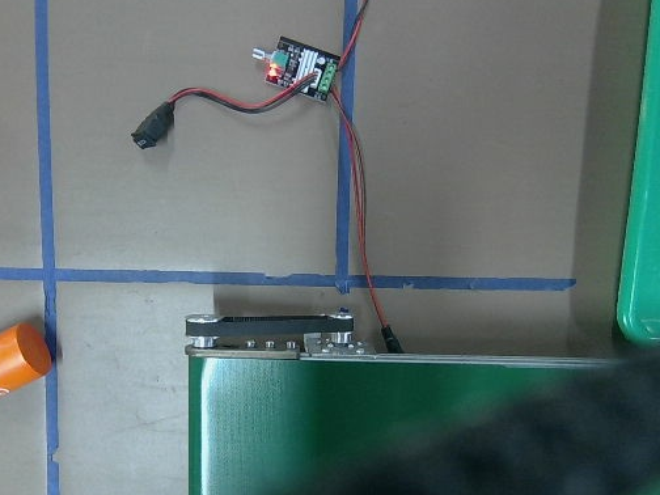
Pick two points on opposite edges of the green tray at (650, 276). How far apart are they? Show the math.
True size ≈ 23.0 cm
Opposite edges: (648, 33), (648, 342)
Apparent size = 342 - 33 = 309 px
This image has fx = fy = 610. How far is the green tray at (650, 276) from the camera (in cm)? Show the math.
Distance = focal length * true size / apparent size = 610 * 23.0 / 309 = 45.4 cm
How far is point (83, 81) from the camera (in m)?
0.477
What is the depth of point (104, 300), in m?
0.499
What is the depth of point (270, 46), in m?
0.469
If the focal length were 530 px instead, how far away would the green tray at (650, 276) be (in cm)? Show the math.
Distance = focal length * true size / apparent size = 530 * 23.0 / 309 = 39.4 cm
